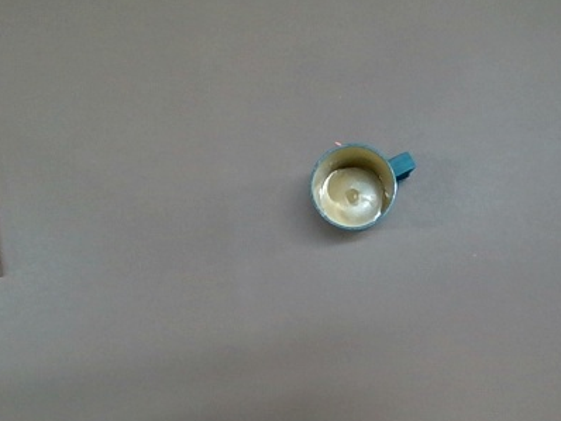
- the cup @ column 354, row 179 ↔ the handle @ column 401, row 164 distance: 56mm
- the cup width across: 88mm
